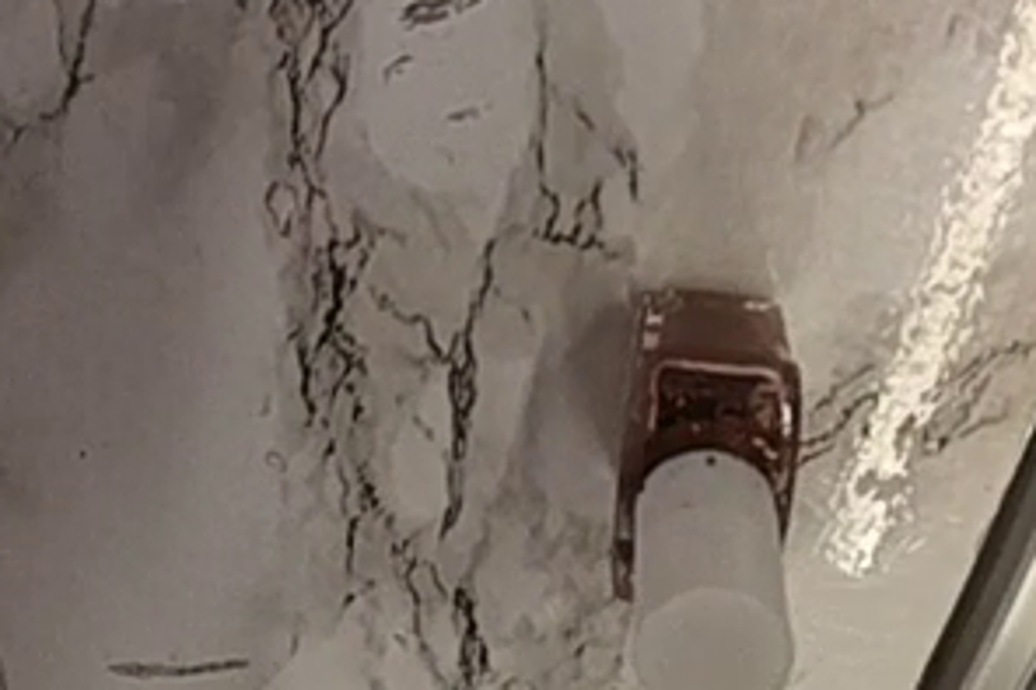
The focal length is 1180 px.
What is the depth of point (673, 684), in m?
0.108
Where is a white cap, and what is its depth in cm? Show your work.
Pixel: (712, 642)
Endpoints: (635, 586), (782, 586)
Apparent size = 782 - 635 = 147 px
Real size ≈ 1.4 cm
Distance from the camera = focal length · real size / apparent size = 1180 · 1.4 / 147 = 11.2 cm
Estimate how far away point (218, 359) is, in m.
0.169
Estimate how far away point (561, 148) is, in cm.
16.0
